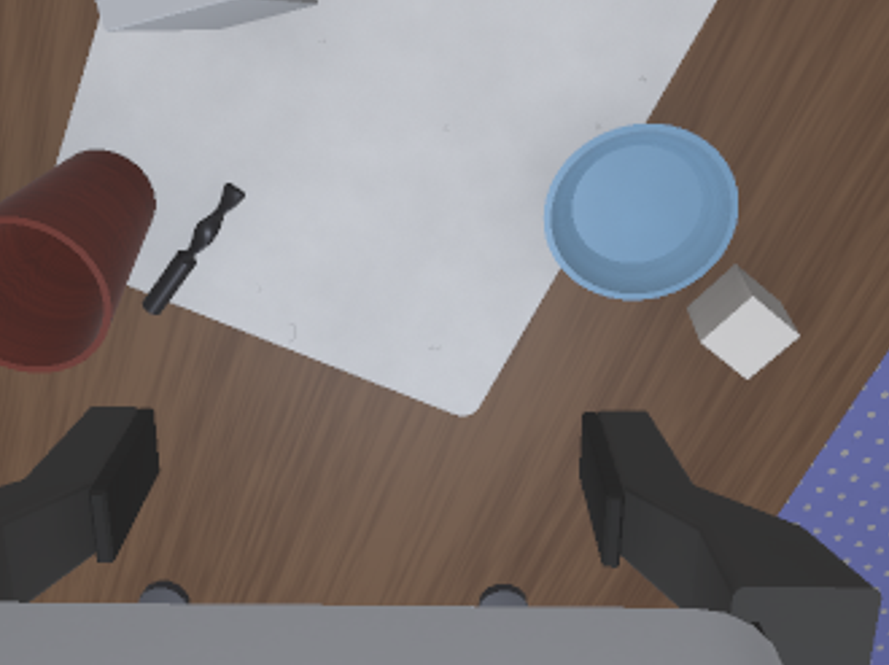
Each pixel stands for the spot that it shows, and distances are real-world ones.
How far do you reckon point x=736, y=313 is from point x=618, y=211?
72 millimetres.
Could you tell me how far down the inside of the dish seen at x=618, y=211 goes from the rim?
11 millimetres.
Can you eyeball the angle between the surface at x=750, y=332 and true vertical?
90°.
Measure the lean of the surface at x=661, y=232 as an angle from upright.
90°.
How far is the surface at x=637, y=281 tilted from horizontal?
43°.
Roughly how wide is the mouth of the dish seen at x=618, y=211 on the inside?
82 millimetres.
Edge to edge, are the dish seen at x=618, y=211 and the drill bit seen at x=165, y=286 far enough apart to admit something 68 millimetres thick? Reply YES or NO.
YES.
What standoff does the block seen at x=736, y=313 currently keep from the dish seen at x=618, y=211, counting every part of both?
16 millimetres.
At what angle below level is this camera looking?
59°.
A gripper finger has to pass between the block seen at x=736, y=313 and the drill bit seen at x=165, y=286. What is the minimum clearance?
222 millimetres.
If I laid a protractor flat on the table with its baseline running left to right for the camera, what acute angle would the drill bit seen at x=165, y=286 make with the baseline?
53°.
